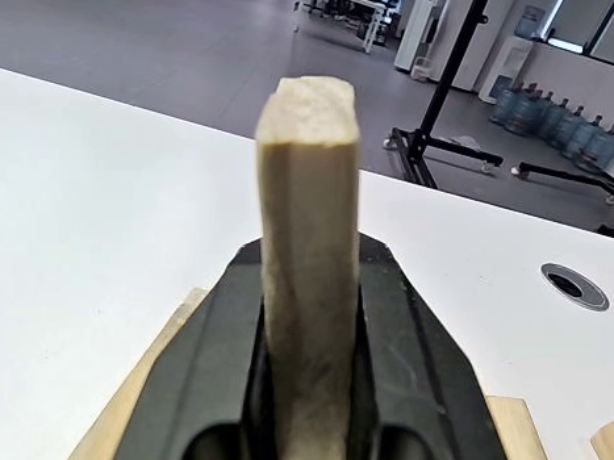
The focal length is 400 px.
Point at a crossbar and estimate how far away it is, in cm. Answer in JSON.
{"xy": [310, 155], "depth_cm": 5.2}
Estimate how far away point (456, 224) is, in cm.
39.9
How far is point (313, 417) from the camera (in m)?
0.06
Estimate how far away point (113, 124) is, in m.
0.38
